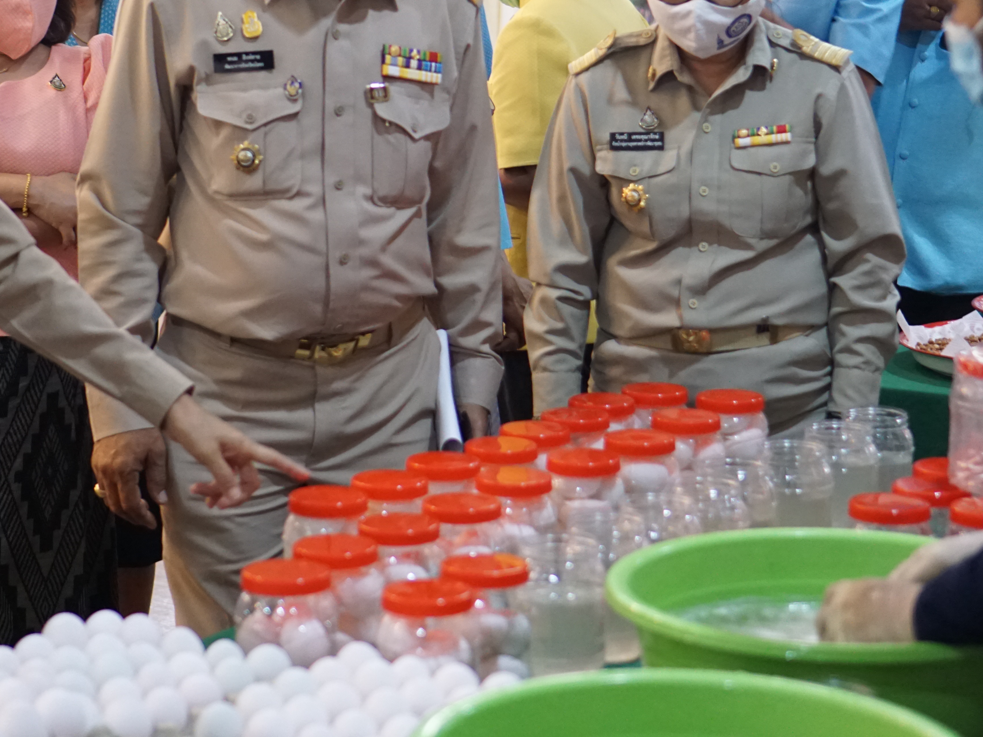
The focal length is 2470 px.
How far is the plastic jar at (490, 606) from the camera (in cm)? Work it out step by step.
Edge pixels: (486, 552), (486, 675)
True size ~ 12.5 cm
Apparent size = 675 - 552 = 123 px
Depth = focal length * true size / apparent size = 2470 * 12.5 / 123 = 251.0 cm
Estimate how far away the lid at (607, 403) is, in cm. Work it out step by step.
Edge pixels: (572, 395), (632, 415)
True size ~ 8.2 cm
Apparent size = sqrt((632 - 572)**2 + (415 - 395)**2) = 63 px
Depth = focal length * true size / apparent size = 2470 * 8.2 / 63 = 321.5 cm
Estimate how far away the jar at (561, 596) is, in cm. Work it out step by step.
Edge pixels: (558, 533), (564, 672)
True size ~ 14.5 cm
Apparent size = sqrt((564 - 558)**2 + (672 - 533)**2) = 139 px
Depth = focal length * true size / apparent size = 2470 * 14.5 / 139 = 257.7 cm
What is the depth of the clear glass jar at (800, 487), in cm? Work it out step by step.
Edge pixels: (797, 438), (808, 526)
True size ~ 11.1 cm
Apparent size = sqrt((808 - 797)**2 + (526 - 438)**2) = 89 px
Depth = focal length * true size / apparent size = 2470 * 11.1 / 89 = 308.1 cm
